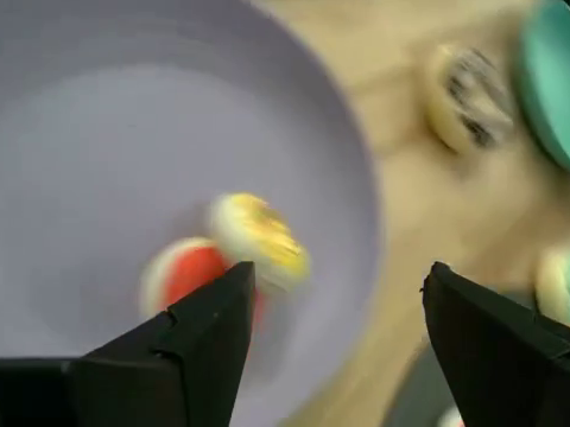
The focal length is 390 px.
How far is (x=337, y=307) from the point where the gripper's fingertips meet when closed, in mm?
96

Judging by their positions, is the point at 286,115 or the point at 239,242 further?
the point at 286,115

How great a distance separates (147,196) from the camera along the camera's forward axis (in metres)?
0.171

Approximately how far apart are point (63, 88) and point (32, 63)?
13mm

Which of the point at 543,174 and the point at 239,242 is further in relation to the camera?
the point at 543,174

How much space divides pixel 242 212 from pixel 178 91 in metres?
0.069

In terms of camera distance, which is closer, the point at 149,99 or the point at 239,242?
the point at 239,242

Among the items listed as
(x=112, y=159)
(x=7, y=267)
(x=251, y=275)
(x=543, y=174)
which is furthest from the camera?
(x=543, y=174)

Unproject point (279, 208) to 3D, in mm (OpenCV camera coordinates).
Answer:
(-2, -3, 201)

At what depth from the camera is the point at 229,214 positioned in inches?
6.12

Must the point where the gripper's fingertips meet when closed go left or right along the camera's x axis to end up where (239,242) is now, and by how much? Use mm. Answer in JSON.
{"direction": "left", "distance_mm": 35}

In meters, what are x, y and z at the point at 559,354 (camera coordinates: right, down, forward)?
(0.044, 0.022, 0.057)

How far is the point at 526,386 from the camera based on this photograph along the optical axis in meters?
0.061

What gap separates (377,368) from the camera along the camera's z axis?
8.90 inches

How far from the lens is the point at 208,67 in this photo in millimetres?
188

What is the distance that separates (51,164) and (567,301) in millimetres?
369

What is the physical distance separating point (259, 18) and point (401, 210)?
0.486 feet

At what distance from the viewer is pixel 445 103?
263 mm

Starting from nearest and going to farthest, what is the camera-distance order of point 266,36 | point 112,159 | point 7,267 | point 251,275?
point 251,275, point 7,267, point 112,159, point 266,36

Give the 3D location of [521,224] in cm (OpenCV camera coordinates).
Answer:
(21.8, 1.0, 33.8)

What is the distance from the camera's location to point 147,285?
16.2 centimetres

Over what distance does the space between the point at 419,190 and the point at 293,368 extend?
6.18 inches

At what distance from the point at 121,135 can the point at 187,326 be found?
0.125 metres

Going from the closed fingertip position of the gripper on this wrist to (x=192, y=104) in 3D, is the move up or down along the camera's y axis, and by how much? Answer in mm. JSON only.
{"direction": "up", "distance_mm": 72}

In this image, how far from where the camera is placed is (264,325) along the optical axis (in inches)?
7.24

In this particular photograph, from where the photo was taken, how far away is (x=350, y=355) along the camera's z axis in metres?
0.218

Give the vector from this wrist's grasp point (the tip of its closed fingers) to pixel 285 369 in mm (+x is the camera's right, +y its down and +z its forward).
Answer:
(-17, 53, 72)
